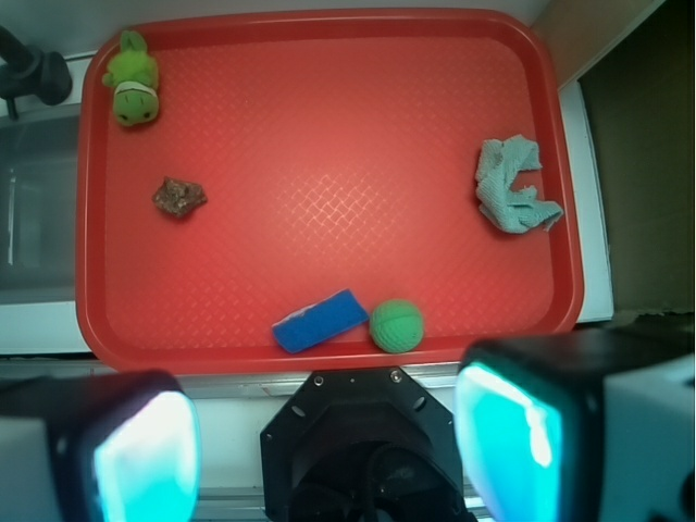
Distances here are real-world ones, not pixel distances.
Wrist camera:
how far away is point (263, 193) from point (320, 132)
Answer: 7 centimeters
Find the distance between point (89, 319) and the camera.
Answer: 27 centimeters
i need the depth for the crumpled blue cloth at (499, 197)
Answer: 28 centimeters
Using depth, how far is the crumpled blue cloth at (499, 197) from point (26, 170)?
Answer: 42 centimeters
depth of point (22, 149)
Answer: 31 centimeters
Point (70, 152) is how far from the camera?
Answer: 31 centimeters
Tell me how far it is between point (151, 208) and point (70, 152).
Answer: 10 centimeters
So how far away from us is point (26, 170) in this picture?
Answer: 31 centimeters
